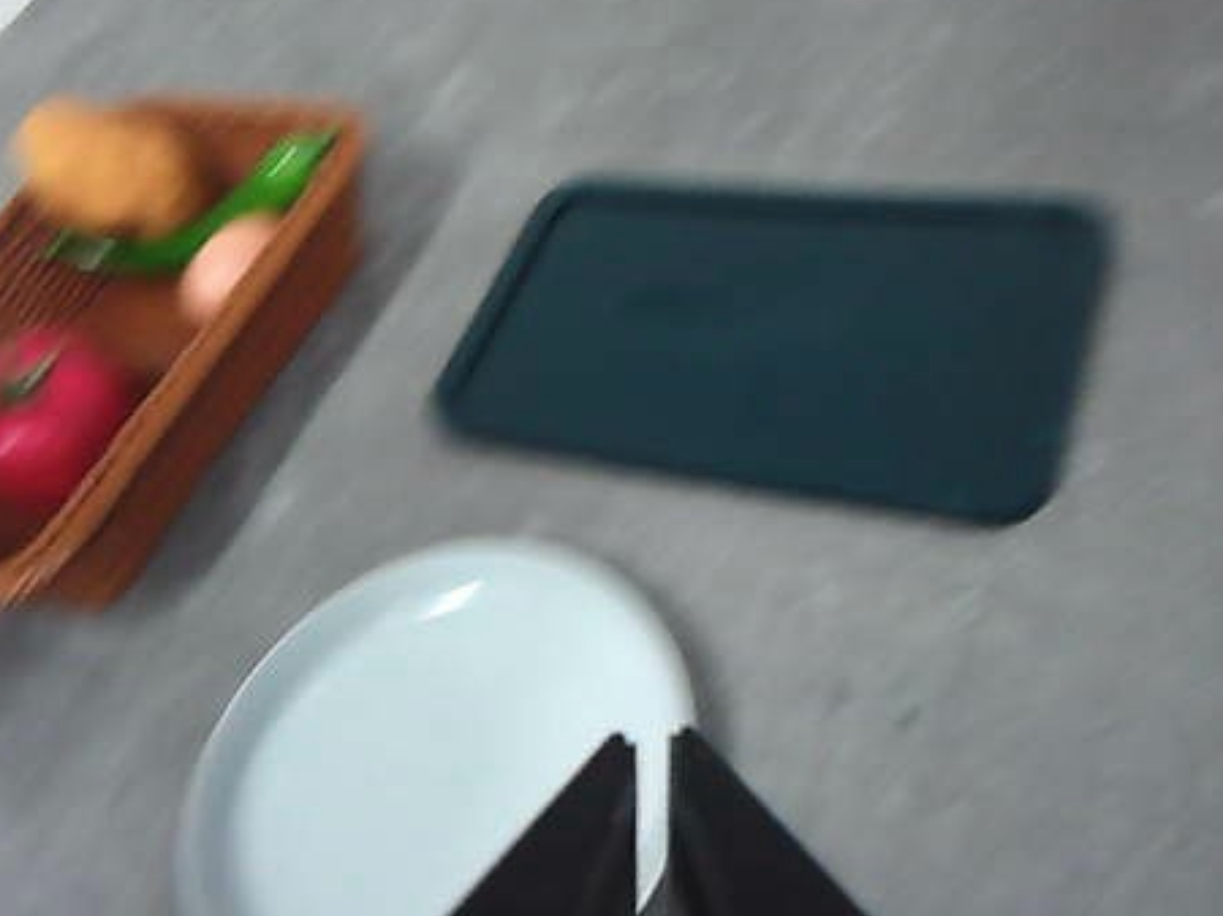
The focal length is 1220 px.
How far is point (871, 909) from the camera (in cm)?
37.1
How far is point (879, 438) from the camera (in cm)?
46.1
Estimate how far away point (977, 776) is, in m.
0.384
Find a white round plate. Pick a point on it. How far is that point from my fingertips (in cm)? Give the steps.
Where the fingertips would meet: pixel (656, 771), depth ≈ 12.3 cm
White round plate: pixel (417, 718), depth ≈ 45.1 cm
Forward = object depth − fingertip depth = 45.1 − 12.3 = 32.8 cm
Right of the fingertips ≈ -8.6 cm
Down from the fingertips ≈ 5.9 cm
Straight-line distance = √(forward² + right² + down²) = √(32.8² + (-8.6)² + 5.9²) = 34.4 cm
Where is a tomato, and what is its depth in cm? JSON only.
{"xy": [42, 400], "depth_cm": 51.0}
